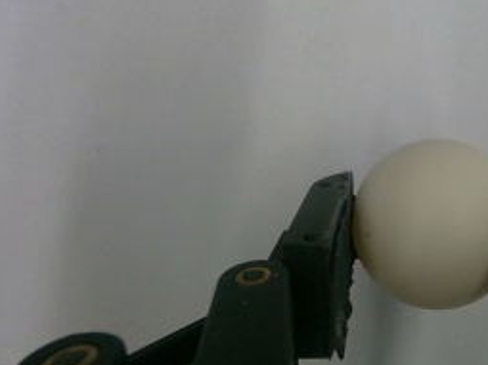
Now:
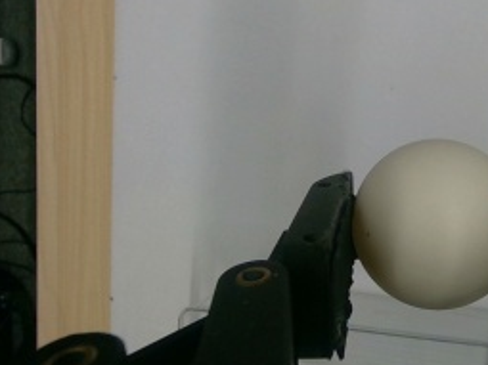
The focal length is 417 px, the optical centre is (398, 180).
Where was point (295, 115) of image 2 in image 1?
[206, 224]
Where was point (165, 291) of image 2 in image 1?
out of view
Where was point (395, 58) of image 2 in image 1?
[445, 104]
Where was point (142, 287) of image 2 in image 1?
out of view
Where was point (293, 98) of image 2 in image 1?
[204, 183]
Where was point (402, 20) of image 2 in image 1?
[463, 25]
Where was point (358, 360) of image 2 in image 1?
out of view
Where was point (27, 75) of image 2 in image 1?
out of view
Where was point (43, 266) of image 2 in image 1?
out of view
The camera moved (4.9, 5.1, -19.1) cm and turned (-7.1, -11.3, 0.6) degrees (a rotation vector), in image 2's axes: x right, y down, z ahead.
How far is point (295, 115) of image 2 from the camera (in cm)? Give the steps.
In image 1: (206, 224)
Lens distortion: small
Corrected for the turn = (206, 224) rotated by (7.1, 11.3, -0.6) degrees = (299, 172)
Disparity in y = 172 - 115 = 57 px
Pixels from centre = 172 - 180 = -8 px
Depth = (focal length * move down - pixels from centre * move ahead) / disparity = (417 * 5.1 - (-8) * (-19.1)) / 57 = (2126.7 - 152.8) / 57 = 1973.9 / 57 = 34.6 cm
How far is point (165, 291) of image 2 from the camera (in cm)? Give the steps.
In image 1: out of view, so can't triangulate
Depth ~ 37.9 cm
